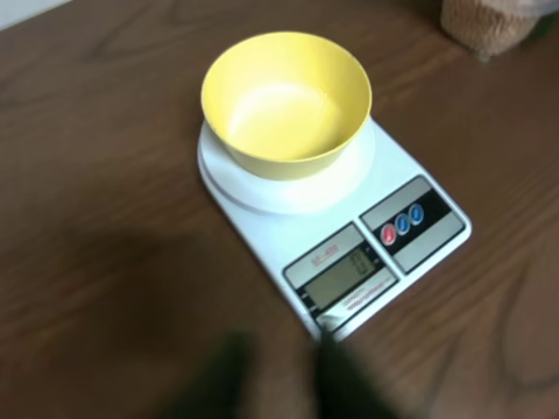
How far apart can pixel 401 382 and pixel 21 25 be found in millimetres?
516

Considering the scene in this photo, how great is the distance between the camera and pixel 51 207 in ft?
1.025

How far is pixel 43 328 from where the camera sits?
0.268m

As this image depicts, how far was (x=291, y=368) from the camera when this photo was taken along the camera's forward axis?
0.257 meters

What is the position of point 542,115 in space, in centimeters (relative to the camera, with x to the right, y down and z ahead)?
(25.6, -9.1, 36.3)

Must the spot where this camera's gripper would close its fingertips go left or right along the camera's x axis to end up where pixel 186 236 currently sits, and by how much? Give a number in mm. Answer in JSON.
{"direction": "left", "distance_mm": 73}

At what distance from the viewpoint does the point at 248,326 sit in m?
0.270

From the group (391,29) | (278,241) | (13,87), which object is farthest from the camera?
(391,29)

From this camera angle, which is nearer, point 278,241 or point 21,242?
point 278,241

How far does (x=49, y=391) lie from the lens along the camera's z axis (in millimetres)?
249

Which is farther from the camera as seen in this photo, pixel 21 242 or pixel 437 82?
pixel 437 82

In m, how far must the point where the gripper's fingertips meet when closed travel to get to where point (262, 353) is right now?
0.179

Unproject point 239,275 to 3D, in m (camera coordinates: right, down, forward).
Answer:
(-0.030, 0.050, 0.287)

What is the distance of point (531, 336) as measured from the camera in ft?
0.878

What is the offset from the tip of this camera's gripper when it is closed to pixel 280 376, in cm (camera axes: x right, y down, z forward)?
(0.1, 7.9, 15.9)

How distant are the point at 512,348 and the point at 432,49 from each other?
30.5 cm

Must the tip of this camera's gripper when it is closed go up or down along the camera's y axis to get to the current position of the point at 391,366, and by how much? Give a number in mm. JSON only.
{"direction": "down", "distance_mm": 74}

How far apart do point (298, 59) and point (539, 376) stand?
28.8cm

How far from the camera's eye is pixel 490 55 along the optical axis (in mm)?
397

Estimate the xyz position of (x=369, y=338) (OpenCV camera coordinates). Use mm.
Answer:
(64, 91, 266)

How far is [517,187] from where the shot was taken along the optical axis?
12.80 inches

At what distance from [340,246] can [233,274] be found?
8.3 centimetres

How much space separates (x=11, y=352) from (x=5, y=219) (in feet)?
0.358

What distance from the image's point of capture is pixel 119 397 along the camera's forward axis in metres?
0.248

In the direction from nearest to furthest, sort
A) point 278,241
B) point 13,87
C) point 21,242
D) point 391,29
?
point 278,241
point 21,242
point 13,87
point 391,29

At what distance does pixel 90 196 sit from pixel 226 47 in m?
0.210

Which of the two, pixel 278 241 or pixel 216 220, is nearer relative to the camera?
pixel 278 241
